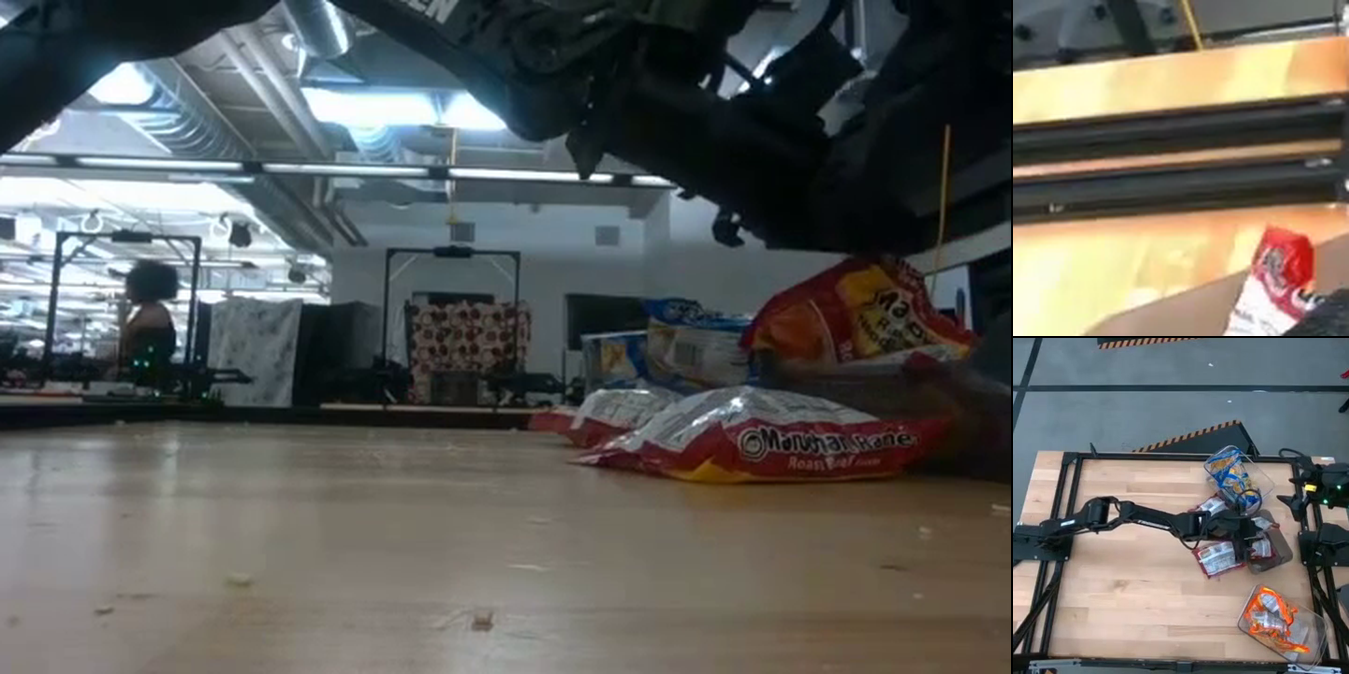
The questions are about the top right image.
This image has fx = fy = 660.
The distance from the camera to the spot at (1070, 267) comes out to 36.8 cm.
The spot at (1085, 192) lies at a distance from the spot at (1152, 284) of about 7.6 cm.
In this image, the depth of the spot at (1070, 320) is roughly 33.9 cm.
